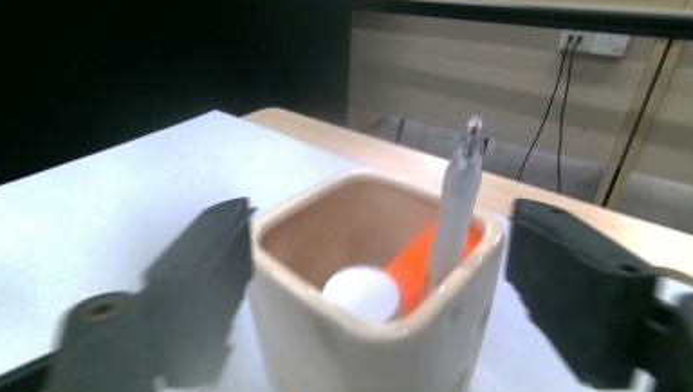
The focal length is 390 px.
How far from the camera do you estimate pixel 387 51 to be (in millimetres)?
1581

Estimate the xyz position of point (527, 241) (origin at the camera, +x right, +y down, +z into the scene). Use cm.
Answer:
(4.0, 1.0, 8.7)

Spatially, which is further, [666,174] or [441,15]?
[666,174]

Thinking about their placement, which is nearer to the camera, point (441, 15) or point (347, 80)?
point (441, 15)

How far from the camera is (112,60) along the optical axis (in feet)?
3.249

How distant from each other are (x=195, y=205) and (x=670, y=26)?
3.000ft

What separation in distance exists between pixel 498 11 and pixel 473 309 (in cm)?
96.4

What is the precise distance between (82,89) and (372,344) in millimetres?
1107

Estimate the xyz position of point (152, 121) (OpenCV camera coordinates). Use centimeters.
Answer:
(-56.2, -21.4, 112.8)

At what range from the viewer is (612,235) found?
13.55 inches

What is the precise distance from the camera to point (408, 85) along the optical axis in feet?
5.224

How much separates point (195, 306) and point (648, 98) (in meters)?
1.401

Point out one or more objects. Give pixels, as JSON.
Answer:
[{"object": "grey-white pen", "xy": [457, 199]}]

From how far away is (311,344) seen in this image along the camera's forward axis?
12.7cm

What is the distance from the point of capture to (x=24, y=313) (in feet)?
0.833

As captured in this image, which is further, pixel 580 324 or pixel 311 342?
pixel 311 342

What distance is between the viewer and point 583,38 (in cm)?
112.1

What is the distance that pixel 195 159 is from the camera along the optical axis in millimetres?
436
